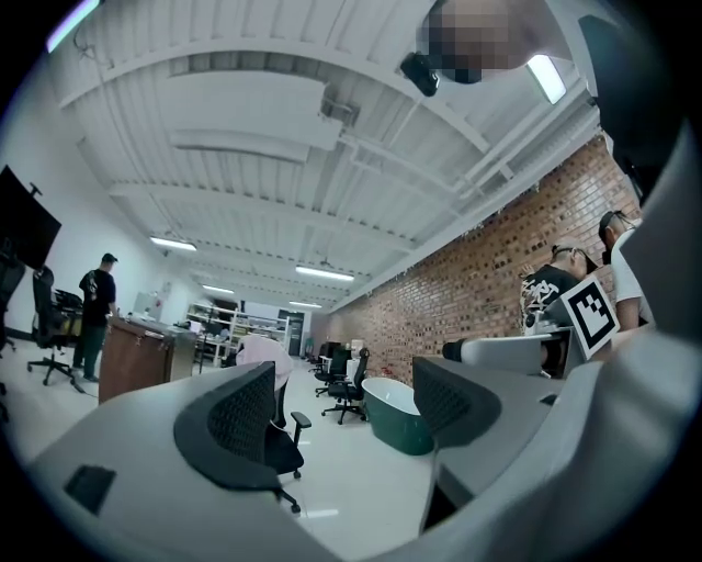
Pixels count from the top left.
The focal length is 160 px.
Q: How far back from the pink garment at (x=268, y=353) is the point at (x=402, y=305) along the optical axis?
A: 1.59m.
Q: Looking at this photo, is the point at (x=207, y=284) farther from the camera than the point at (x=434, y=213)?
A: Yep.
Q: Camera distance of the point at (x=442, y=211)?
A: 2.07m.
Q: Quick check: how far is the pink garment at (x=268, y=353) from the point at (x=207, y=284)?
A: 5.63m.
Q: closer one? the point at (x=246, y=352) / the point at (x=415, y=168)
A: The point at (x=246, y=352).
Q: What distance separates the point at (x=377, y=389) from the camera?
A: 2.08m.
